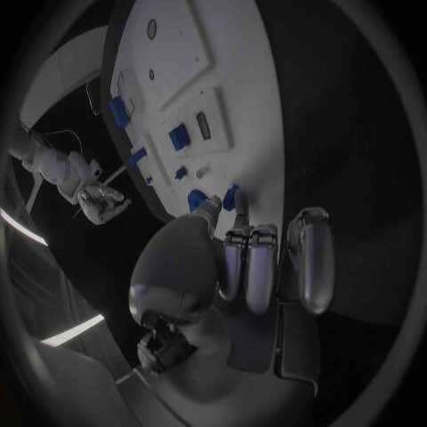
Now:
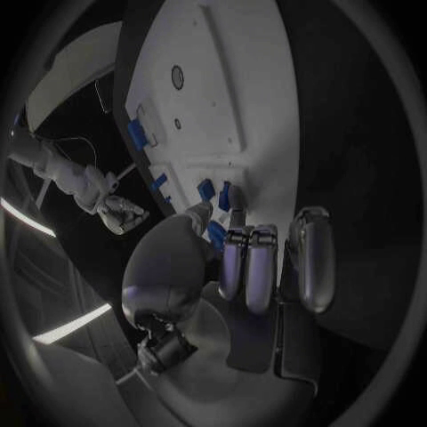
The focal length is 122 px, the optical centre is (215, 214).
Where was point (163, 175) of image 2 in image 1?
[142, 149]
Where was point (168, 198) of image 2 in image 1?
[149, 179]
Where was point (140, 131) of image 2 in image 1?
[120, 106]
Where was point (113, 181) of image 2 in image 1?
[95, 169]
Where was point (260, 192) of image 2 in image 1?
[239, 113]
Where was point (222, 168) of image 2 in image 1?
[194, 98]
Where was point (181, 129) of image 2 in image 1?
[154, 79]
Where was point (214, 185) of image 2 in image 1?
[188, 127]
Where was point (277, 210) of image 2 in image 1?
[265, 130]
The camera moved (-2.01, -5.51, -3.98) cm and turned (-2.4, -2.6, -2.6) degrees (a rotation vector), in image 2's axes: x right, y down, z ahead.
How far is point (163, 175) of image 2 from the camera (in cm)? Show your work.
In image 1: (142, 149)
Lens distortion: too large to triangulate
Depth ≈ 25.0 cm
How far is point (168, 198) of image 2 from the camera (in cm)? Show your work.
In image 1: (149, 179)
Lens distortion: too large to triangulate
Depth ≈ 31.3 cm
